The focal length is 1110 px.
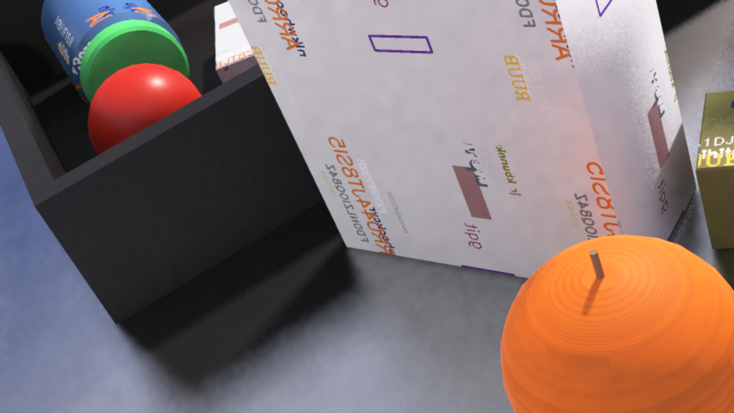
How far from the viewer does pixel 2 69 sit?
2.042ft

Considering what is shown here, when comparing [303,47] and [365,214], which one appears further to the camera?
[365,214]

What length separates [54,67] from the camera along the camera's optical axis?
75.2 cm

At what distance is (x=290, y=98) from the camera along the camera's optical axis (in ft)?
1.477

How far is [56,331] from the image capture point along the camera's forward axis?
1.752 feet

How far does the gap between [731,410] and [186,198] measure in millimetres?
270

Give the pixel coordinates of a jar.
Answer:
(108, 39)

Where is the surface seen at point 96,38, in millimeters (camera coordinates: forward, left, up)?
(619, 151, 93)

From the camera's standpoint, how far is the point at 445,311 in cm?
45.1

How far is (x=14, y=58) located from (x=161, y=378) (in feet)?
1.123

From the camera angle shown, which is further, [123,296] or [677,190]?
[123,296]

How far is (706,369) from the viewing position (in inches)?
12.49

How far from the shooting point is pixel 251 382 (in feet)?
1.506

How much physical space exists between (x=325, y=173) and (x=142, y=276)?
0.352ft

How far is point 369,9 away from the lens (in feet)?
1.278

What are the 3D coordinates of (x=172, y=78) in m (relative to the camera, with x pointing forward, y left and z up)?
(0.572, 0.100, 0.066)

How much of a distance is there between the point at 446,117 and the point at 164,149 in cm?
14.6
